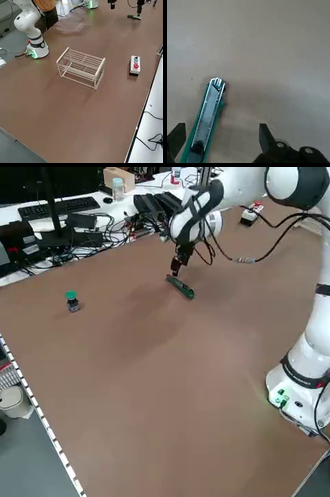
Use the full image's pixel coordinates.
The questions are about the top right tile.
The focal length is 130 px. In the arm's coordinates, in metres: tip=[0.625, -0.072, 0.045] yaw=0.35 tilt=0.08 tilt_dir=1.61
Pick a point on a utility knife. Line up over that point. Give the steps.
Utility knife: pixel (208, 117)
Where the gripper would land: (224, 115)
Gap right in the picture ~ -0.022 m
Gap up in the picture ~ 0.003 m
Picture right, in the arm's axes = (cos(yaw), sin(yaw)) = (cos(0.35), sin(0.35)) = (0.939, 0.343)
Picture up, in the arm's axes = (-sin(yaw), cos(yaw)) = (-0.343, 0.939)
Move = gap right * picture right + gap up * picture up = -0.022 * (0.939, 0.343) + 0.003 * (-0.343, 0.939) = (-0.022, -0.005) m
New position = tip + move = (0.625, -0.072) + (-0.022, -0.005) = (0.603, -0.077) m
Distance to move = sqrt((-0.022)**2 + (-0.005)**2) = 0.023 m
Lined up before moving (within 0.02 m)? 0.023 >= 0.02, so no
